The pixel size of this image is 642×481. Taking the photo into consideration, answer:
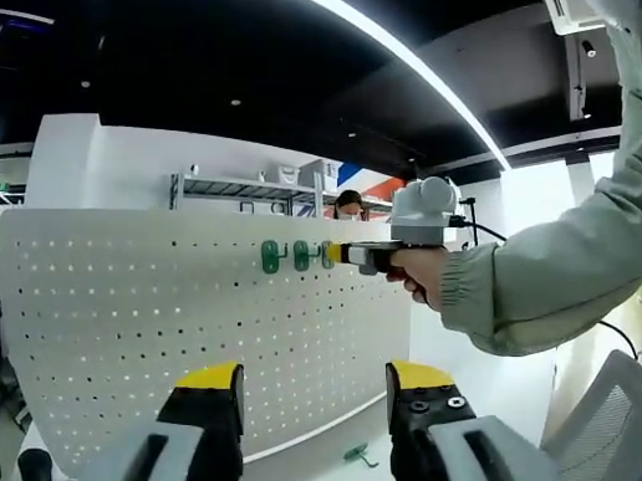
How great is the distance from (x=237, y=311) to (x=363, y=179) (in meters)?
4.541

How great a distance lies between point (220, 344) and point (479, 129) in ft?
12.198

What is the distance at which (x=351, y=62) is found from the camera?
7.151 feet

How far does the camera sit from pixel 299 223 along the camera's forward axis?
38.1 cm

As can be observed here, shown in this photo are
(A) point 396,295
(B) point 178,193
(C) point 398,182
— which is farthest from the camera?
(C) point 398,182

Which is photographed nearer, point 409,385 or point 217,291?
point 409,385

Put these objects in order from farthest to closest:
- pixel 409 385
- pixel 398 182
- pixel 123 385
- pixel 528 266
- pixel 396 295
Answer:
pixel 398 182, pixel 396 295, pixel 123 385, pixel 528 266, pixel 409 385

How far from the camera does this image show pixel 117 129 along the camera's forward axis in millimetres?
2052

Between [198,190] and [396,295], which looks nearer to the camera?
[396,295]

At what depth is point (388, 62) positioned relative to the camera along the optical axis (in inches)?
85.67

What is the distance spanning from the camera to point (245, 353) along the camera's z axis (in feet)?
1.017

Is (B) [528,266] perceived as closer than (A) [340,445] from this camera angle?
Yes

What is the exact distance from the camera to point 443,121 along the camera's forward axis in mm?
3304

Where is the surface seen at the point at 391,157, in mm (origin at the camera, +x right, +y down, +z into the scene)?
(1242, -1462, 4356)

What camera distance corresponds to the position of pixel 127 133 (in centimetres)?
213.3

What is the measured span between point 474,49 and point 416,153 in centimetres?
256.7

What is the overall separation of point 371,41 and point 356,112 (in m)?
1.193

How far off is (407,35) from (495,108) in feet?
6.502

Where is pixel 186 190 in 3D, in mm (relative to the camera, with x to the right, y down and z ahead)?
(-1377, -511, 2408)

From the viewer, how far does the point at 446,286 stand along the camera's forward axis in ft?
0.762

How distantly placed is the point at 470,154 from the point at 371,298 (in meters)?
5.218

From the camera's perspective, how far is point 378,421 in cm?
39.0

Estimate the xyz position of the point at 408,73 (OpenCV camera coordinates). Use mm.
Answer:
(970, -1810, 2334)
